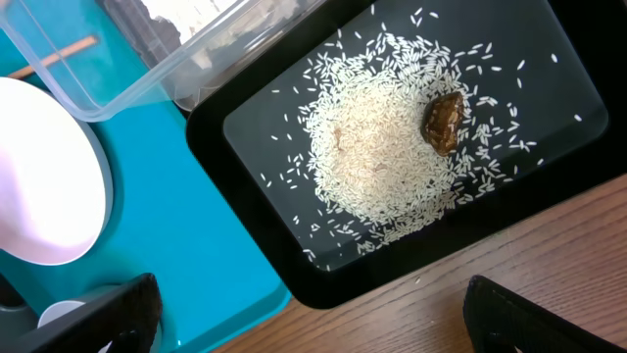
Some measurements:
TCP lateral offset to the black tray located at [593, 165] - Right 18.8 cm
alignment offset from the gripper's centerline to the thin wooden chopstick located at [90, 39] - Left 15.8 cm; up 6.6 cm
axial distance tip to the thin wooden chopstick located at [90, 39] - 17.1 cm
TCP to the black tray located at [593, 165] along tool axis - 12.4 cm
